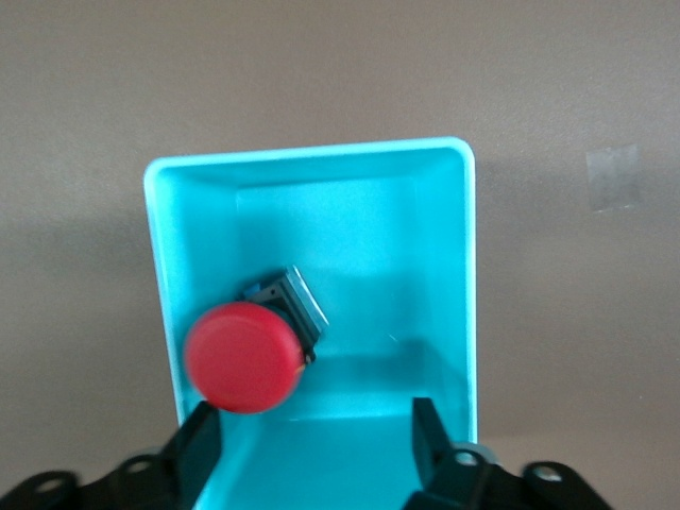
Input: Depth estimate for the spot at [193, 159], please. (in cm) No need to be exact.
Output: Close to 13cm.
Input: how far apart the red button at pixel [244, 356] and the cyan box at pixel [446, 266]
(in cm) No need to be exact.
Output: approx 8cm
Input: Length of the straight line joining the spot at [261, 139] and the spot at [658, 22]? (in cm) No need to be exact.
Output: Best guess: 19cm.
Input: how far apart the spot at [530, 326] and the spot at [585, 173]
(in cm) No need to be exact.
Output: Close to 8cm.
Input: Which lies at the greater depth: the red button at pixel [244, 356] or the cyan box at pixel [446, 266]?
Output: The farther one is the cyan box.
Input: I need to know which is nearer the camera, the spot at [166, 452] or the spot at [261, 139].
Output: That would be the spot at [166, 452].
Input: Estimate the real-world distance between the spot at [166, 452] and the spot at [73, 425]. (in cm) No need to be exact.
Output: 15cm
